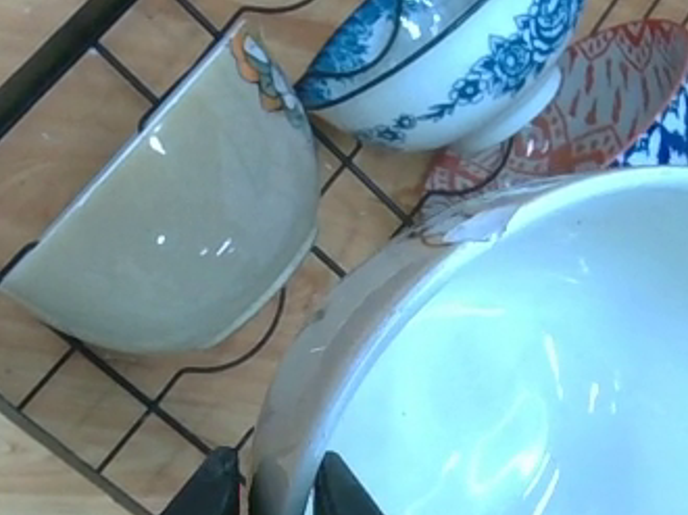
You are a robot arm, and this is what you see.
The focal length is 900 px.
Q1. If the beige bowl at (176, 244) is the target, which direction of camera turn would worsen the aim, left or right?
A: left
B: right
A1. B

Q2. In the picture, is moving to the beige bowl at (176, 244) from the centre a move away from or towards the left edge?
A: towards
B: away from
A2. A

